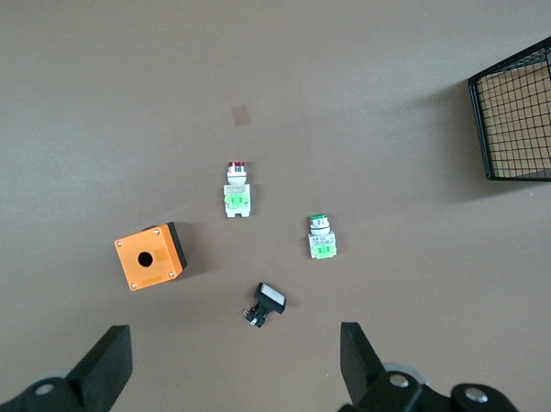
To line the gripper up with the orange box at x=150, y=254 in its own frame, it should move 0.144 metres to the left and 0.046 metres down.
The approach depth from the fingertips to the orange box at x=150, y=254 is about 0.330 metres.
